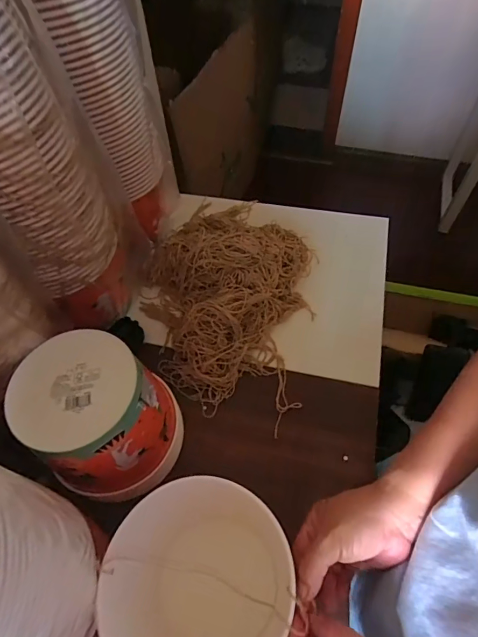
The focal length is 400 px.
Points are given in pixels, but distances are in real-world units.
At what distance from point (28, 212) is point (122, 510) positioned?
37.1 cm

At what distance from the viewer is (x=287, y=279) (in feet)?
2.096

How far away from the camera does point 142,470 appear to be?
0.456m

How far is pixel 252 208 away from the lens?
0.759m

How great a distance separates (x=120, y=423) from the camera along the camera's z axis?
38.2cm

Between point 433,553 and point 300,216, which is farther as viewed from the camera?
point 300,216

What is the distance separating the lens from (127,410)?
1.264ft

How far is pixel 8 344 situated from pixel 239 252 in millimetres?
335

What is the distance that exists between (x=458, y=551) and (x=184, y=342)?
1.298 ft

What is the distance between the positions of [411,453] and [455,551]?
80 millimetres

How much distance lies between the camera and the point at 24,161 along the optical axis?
36.5cm

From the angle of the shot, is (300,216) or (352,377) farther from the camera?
(300,216)

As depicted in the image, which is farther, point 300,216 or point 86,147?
point 300,216

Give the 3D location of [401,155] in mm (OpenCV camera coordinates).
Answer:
(797, -804, 1944)

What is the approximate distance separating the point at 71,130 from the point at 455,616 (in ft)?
1.690

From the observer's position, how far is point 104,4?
0.415 meters

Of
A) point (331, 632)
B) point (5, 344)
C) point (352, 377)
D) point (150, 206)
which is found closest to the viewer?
point (331, 632)

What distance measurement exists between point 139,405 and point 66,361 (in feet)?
0.306

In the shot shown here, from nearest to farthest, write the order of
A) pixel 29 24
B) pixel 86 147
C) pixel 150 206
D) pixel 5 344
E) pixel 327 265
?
pixel 29 24 → pixel 5 344 → pixel 86 147 → pixel 150 206 → pixel 327 265

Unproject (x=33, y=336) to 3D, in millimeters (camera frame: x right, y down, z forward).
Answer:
(-213, 18, 410)

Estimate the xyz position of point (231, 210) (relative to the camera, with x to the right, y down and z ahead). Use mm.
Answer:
(-14, -203, 746)

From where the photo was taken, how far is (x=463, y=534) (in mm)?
273

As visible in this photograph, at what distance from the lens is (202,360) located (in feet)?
1.834
